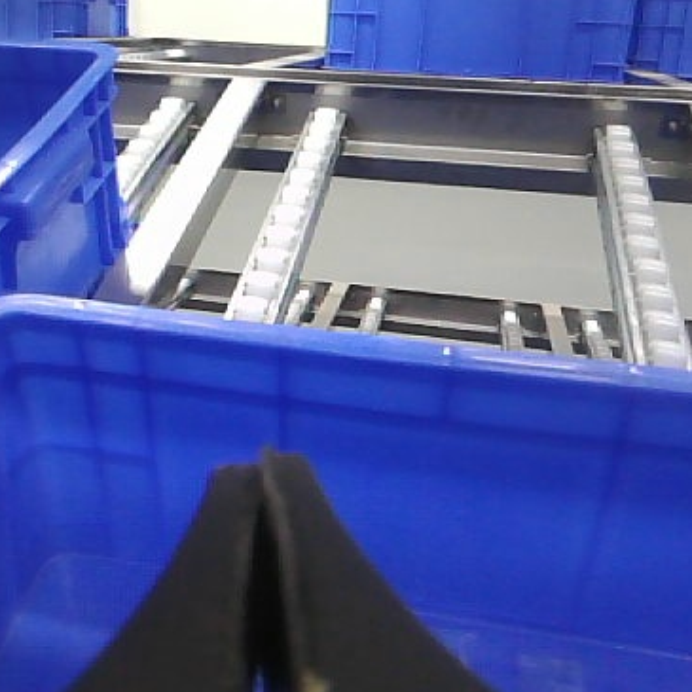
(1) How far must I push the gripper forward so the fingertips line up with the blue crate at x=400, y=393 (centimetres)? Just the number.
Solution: 25.5
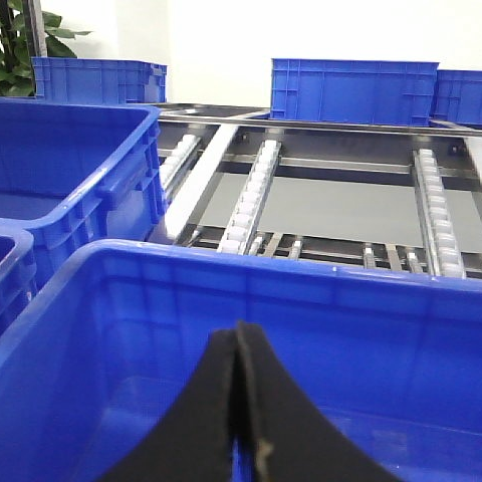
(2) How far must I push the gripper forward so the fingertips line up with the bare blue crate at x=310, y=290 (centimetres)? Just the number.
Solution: 25.4
